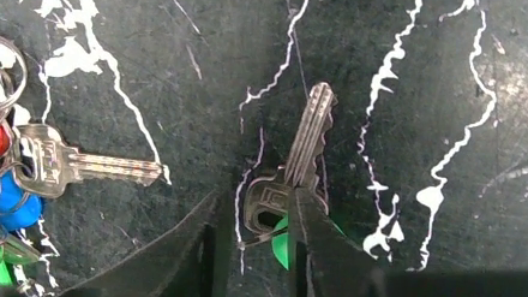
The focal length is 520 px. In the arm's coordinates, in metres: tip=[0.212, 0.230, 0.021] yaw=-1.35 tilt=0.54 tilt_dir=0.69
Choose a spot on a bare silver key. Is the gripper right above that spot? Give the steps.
Bare silver key: at (65, 166)
Where the gripper would land: (265, 185)
Error right in the picture ≈ -0.066 m
Error up in the picture ≈ 0.001 m
Picture right, in the arm's axes = (cos(yaw), sin(yaw)) = (cos(-1.35), sin(-1.35)) = (0.219, -0.976)
Picture up, in the arm's axes = (-sin(yaw), cos(yaw)) = (0.976, 0.219)
Move = error right · picture right + error up · picture up = -0.066 · (0.219, -0.976) + 0.001 · (0.976, 0.219) = (-0.013, 0.065) m
Goal = tip + move = (0.212, 0.230) + (-0.013, 0.065) = (0.199, 0.295) m
Distance to move = √((-0.013)² + 0.065²) = 0.066 m
Lined up (within 0.02 m)? 0.066 ≥ 0.02, so no
